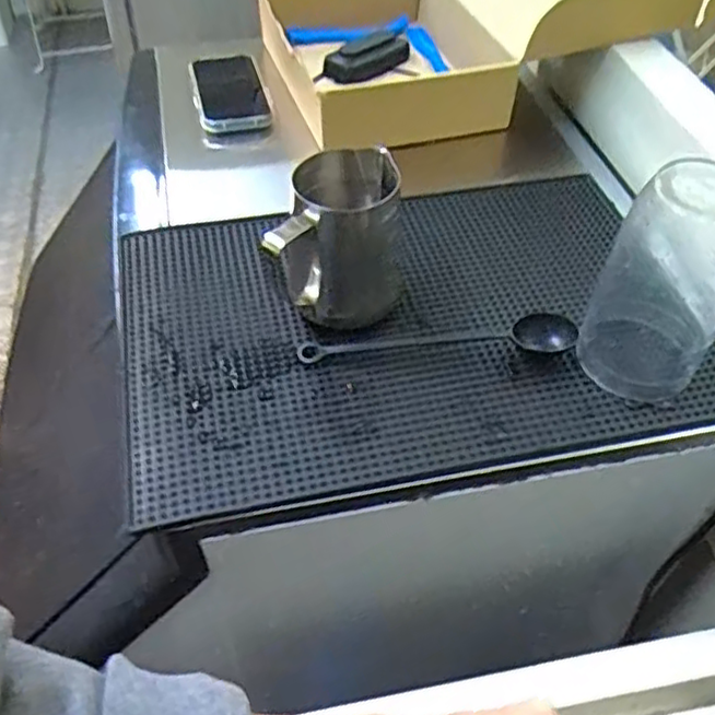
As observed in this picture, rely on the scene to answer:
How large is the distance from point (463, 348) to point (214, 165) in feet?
1.21

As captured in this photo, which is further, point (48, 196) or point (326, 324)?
point (48, 196)

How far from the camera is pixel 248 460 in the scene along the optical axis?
1.597 ft

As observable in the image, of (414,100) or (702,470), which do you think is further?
(414,100)

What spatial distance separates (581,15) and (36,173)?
6.497ft

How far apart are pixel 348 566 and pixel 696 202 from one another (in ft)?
1.10

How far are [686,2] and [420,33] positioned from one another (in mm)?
295

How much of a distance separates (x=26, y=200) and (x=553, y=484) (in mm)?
2116

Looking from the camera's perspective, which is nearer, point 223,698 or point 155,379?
point 223,698

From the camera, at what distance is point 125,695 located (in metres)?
0.31

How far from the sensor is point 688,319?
0.51 m

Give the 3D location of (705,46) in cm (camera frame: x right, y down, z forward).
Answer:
(103.7, -92.7, 217.0)

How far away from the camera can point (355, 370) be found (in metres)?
0.54

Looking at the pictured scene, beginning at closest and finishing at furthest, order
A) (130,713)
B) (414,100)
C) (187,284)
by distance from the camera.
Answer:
1. (130,713)
2. (187,284)
3. (414,100)

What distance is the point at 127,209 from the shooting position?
0.67 m

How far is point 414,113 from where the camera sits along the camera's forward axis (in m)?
0.70

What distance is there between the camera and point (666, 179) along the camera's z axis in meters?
0.45

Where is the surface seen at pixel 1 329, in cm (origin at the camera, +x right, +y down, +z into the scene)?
(-89.1, -7.0, 182.4)

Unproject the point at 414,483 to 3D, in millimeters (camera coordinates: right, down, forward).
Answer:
(38, 83, 480)

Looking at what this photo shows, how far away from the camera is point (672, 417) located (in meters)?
0.52

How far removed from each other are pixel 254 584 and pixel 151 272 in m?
0.27

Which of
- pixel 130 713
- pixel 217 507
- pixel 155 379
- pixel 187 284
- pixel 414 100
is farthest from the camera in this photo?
pixel 414 100

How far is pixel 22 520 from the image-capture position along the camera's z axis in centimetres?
67.8
